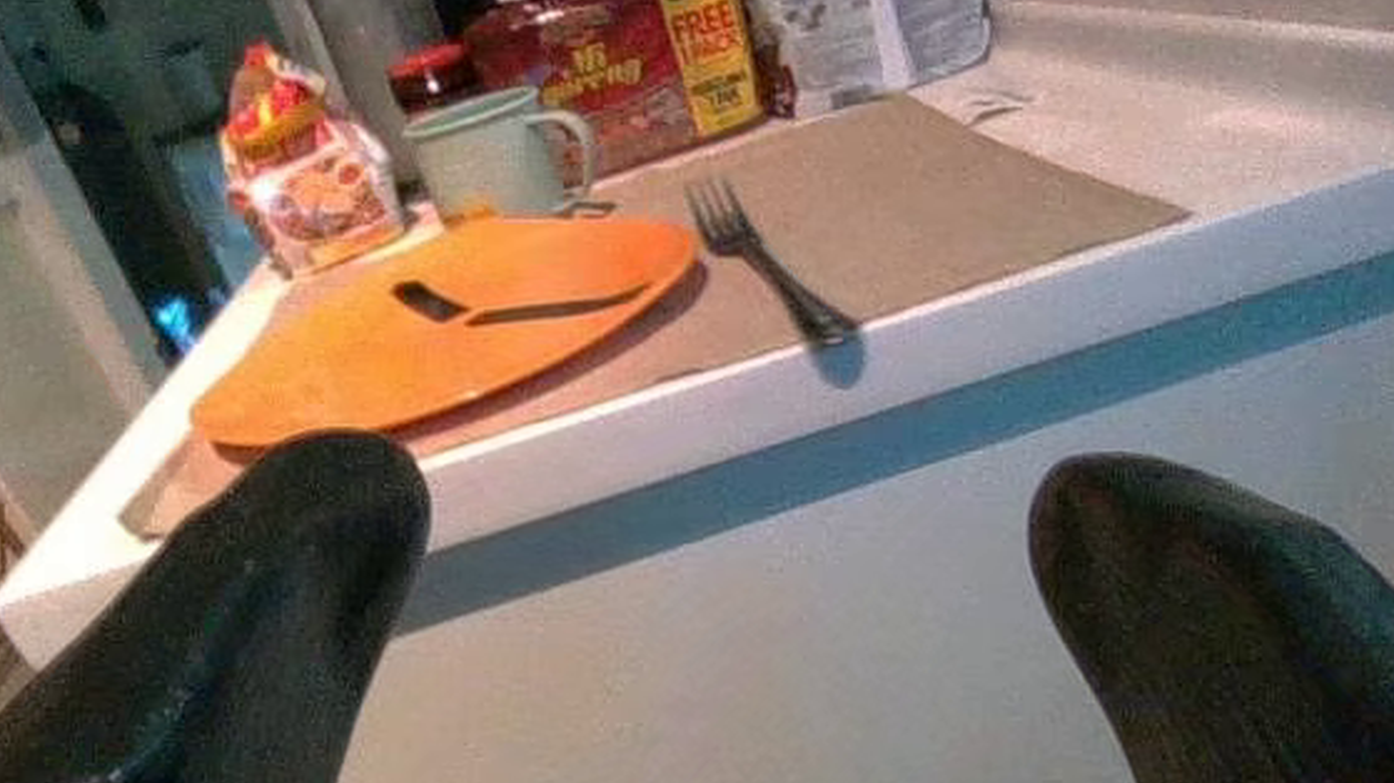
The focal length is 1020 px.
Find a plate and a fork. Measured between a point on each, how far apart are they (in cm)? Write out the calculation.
Plate: at (357, 360), depth ≈ 48.2 cm
Fork: at (724, 223), depth ≈ 52.4 cm
Difference in the image plane ≈ 19.0 cm
Depth difference = 52.4 - 48.2 = 4.2 cm
Total distance = √(difference in the image plane² + depth difference²) = √(19.0² + 4.2²) = 19.5 cm
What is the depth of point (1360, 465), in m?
0.44
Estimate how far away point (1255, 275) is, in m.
0.38
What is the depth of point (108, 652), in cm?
6.4
